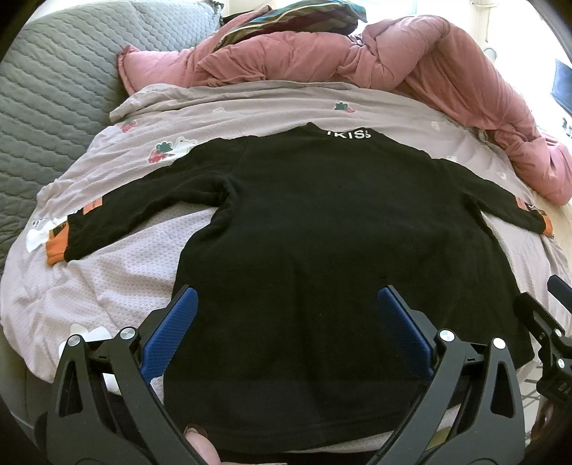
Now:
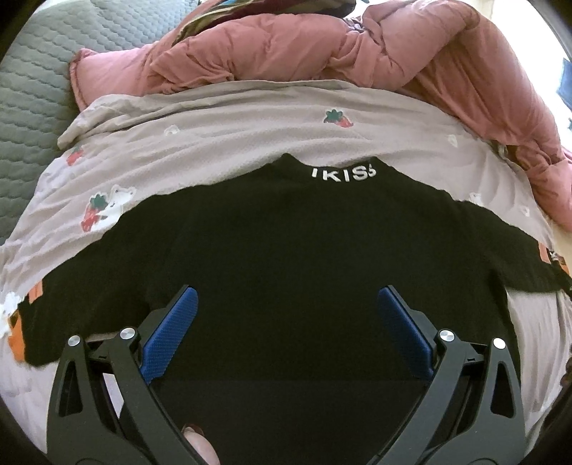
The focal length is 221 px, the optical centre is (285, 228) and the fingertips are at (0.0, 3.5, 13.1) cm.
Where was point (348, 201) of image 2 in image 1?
[352, 149]
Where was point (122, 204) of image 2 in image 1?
[188, 147]
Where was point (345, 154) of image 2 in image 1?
[349, 127]
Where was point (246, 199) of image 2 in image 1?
[285, 143]
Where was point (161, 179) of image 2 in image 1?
[219, 134]
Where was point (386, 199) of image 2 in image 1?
[380, 152]
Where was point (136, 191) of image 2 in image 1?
[197, 141]
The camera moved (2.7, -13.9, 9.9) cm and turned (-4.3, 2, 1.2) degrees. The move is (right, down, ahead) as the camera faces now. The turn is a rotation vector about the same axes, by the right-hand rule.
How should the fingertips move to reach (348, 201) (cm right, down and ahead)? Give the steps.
In image 1: (352, 149)
Lens distortion: too large to triangulate
Depth by eye ≈ 24.9 cm
Right of the camera ≈ 7.3 cm
Down from the camera ≈ -3.2 cm
Offset = (right, down, depth) − fingertips = (7.3, -3.2, 24.9) − (0.0, 3.5, 13.1) = (7.3, -6.7, 11.8) cm
Would closing now pinch that exact spot? no
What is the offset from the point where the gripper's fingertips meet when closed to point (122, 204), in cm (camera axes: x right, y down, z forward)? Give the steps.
In image 1: (188, 147)
Lens distortion: too large to triangulate
Depth by eye ≈ 24.3 cm
Right of the camera ≈ -22.6 cm
Down from the camera ≈ -3.3 cm
Offset = (right, down, depth) − fingertips = (-22.6, -3.3, 24.3) − (0.0, 3.5, 13.1) = (-22.6, -6.8, 11.2) cm
Would closing now pinch that exact spot? no
